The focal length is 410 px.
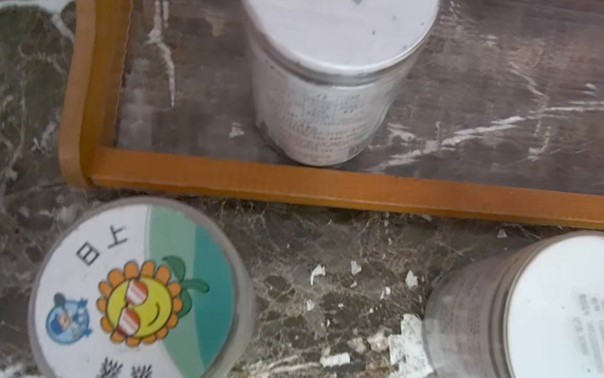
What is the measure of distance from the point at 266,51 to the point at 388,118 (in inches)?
5.12

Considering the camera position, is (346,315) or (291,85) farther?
(346,315)

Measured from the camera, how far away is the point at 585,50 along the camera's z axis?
0.988 ft

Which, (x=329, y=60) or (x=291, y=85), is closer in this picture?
(x=329, y=60)

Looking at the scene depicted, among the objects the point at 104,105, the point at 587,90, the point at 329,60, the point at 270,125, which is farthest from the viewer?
the point at 587,90

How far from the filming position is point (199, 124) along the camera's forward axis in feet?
0.894

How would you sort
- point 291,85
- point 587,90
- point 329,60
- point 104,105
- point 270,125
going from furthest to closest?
point 587,90
point 104,105
point 270,125
point 291,85
point 329,60

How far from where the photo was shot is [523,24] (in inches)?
11.94

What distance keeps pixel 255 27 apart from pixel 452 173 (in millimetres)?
165

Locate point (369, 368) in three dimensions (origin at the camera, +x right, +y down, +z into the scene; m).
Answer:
(0.042, 0.104, 0.238)

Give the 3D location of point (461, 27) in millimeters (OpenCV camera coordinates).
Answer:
(117, -108, 301)

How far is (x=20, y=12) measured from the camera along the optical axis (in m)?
0.292

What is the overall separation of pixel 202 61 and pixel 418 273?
0.192m

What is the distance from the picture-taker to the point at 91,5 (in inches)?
9.51

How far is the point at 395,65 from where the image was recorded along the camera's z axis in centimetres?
16.6

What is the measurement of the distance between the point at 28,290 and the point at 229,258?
150 millimetres

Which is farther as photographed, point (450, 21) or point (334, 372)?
point (450, 21)

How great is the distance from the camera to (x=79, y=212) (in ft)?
0.845

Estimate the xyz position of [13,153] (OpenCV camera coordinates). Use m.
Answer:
(-0.173, -0.018, 0.266)

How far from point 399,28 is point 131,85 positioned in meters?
0.186

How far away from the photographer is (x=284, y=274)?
25.2 cm

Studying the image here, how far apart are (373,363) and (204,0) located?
0.251 meters

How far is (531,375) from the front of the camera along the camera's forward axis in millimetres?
147
